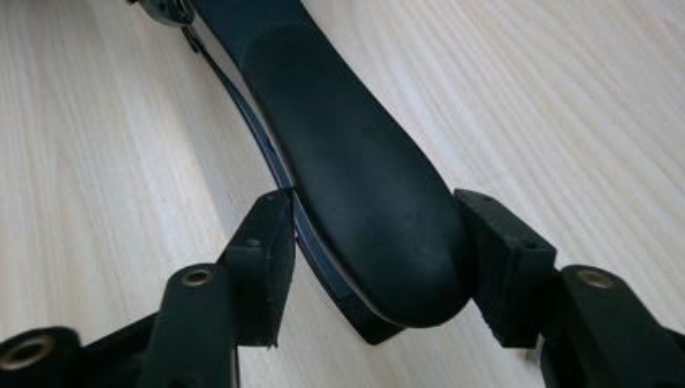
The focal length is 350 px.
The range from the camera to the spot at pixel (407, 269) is 0.09 m.
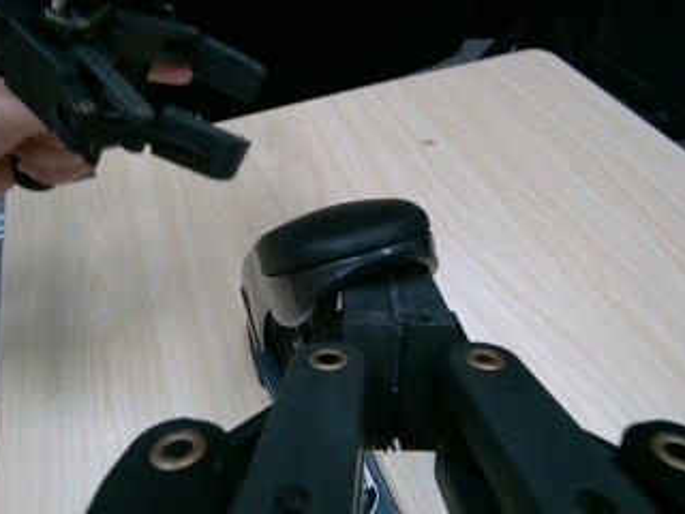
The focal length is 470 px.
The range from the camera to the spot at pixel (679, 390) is 0.30 m.
